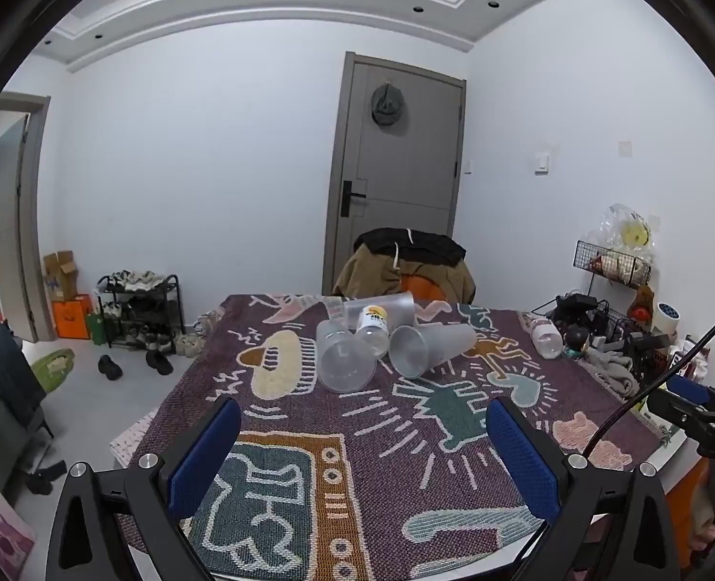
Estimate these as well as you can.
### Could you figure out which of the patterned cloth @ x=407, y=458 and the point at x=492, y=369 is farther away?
The point at x=492, y=369.

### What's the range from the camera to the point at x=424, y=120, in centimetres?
About 176.2 cm.

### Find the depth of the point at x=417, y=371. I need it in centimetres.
About 45.7 cm.

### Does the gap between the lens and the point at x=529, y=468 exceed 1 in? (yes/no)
Yes.

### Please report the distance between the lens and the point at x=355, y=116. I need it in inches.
About 66.3 in.

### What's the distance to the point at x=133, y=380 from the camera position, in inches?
About 52.8 in.

